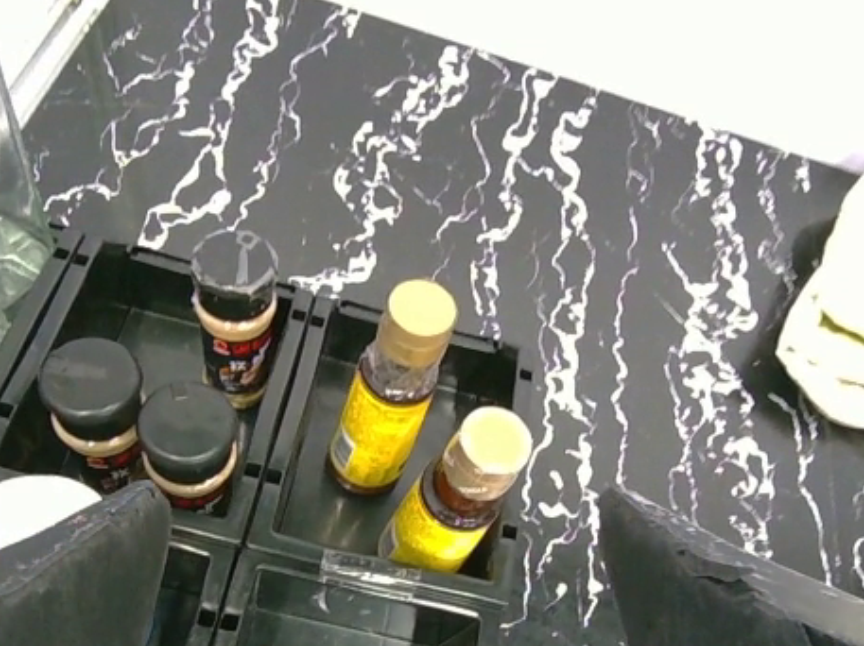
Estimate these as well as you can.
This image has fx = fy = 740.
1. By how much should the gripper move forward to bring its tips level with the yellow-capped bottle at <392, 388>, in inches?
Roughly 5.4 in.
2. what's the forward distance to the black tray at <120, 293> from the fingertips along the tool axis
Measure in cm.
Estimated 23.9 cm.
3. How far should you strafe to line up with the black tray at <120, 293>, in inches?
Probably 6.2 in to the left.
